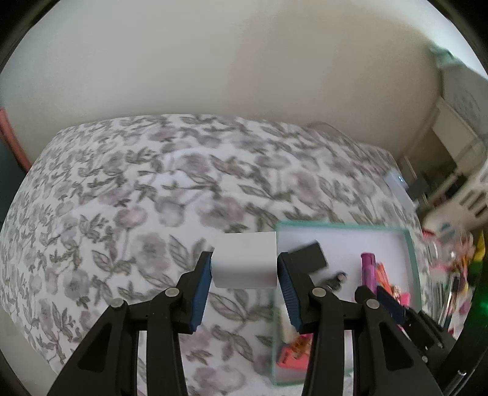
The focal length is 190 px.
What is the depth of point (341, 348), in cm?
4.2
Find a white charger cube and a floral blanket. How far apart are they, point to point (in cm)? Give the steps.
White charger cube: at (243, 261), depth ≈ 10.1 cm
Floral blanket: at (117, 208), depth ≈ 29.0 cm
Difference in the image plane ≈ 23.4 cm
Depth difference = 29.0 − 10.1 = 18.9 cm
Distance = √(difference in the image plane² + depth difference²) = √(23.4² + 18.9²) = 30.1 cm
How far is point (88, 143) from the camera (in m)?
0.389
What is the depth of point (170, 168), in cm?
34.2
